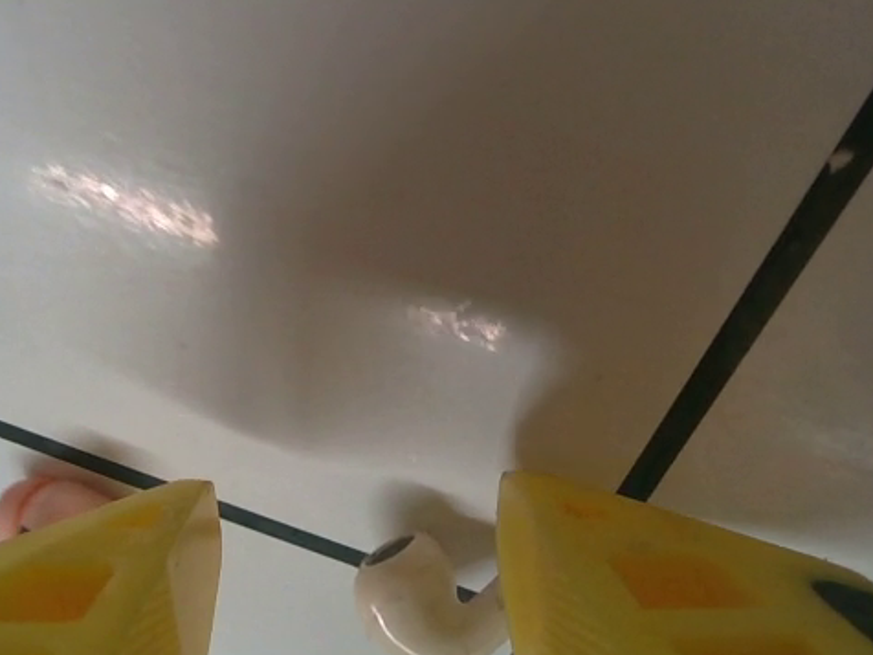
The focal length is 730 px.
Question: Across and up/down, how far is the glossy cream plastic earbud at (417,606) from where the TCP is pointing? Tell me briefly.
Answer: It needs 0.8 cm to the right and 1.4 cm down.

Question: how far away is the glossy cream plastic earbud at (417,606) from the camera in this shot
Tell me briefly.
Answer: Its depth is about 9.6 cm.

